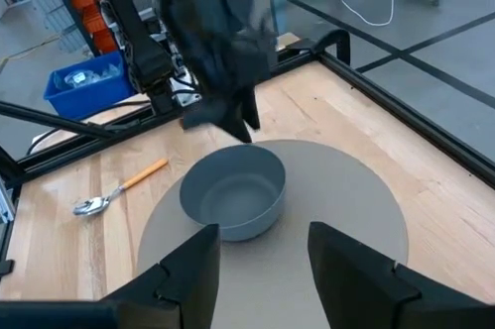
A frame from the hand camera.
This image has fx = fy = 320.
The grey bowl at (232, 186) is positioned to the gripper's left.
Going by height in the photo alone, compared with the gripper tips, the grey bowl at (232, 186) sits higher.
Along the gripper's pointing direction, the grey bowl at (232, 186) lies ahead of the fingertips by 0.399 meters.
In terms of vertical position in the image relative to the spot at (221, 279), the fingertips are further up.
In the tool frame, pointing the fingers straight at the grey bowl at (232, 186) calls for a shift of 0.014 meters to the left and 0.142 meters down.
